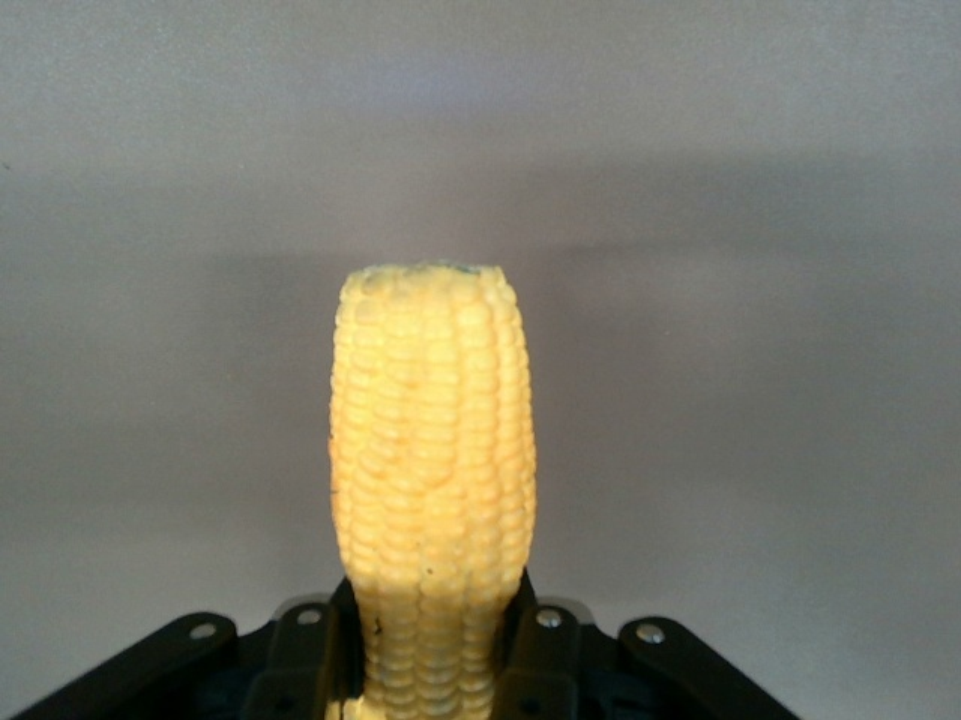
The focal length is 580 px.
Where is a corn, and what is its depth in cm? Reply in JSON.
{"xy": [431, 428], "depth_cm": 11.1}
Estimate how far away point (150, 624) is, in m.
0.260
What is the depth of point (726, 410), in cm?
22.7
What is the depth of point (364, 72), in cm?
17.9
